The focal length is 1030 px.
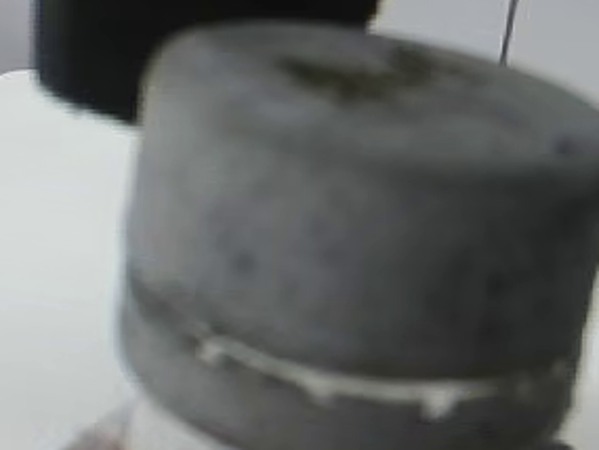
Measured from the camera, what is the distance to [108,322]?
427 mm

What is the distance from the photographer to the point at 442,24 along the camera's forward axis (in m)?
0.643

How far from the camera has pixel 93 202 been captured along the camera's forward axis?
0.535 meters

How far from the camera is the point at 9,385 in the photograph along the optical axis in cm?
37.9
